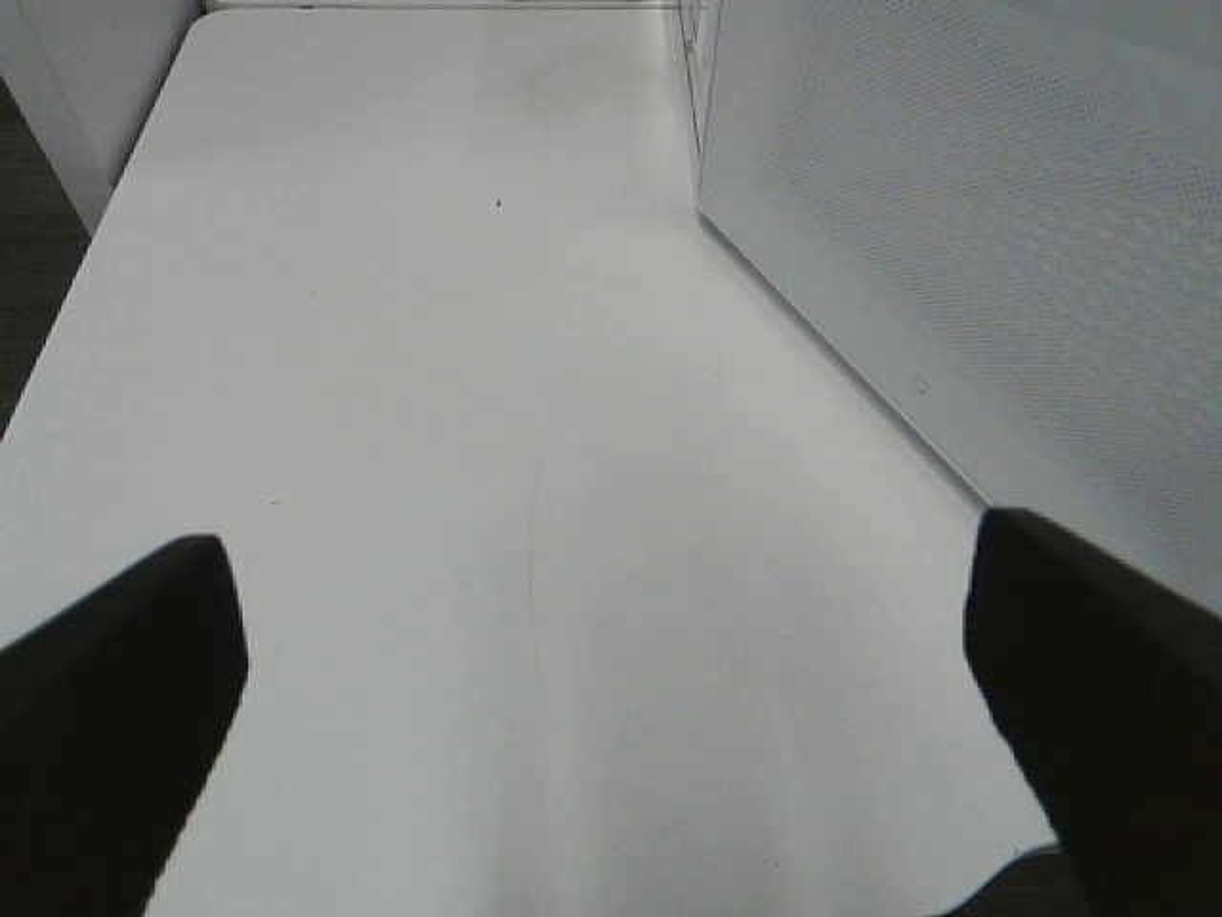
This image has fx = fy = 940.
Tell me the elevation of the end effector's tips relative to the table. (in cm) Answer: 25.3 centimetres
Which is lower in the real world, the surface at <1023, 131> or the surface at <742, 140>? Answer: The surface at <742, 140>
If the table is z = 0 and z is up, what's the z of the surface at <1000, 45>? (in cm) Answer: 19.3 centimetres
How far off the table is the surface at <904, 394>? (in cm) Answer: 2.4 centimetres
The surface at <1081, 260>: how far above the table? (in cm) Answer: 14.5 centimetres
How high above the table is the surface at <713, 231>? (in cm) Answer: 0.0 centimetres
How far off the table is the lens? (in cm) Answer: 36.7 centimetres
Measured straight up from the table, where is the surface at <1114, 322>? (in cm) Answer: 13.3 centimetres
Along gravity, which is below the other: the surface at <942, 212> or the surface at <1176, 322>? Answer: The surface at <942, 212>
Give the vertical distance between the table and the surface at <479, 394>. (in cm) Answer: 0.0 centimetres
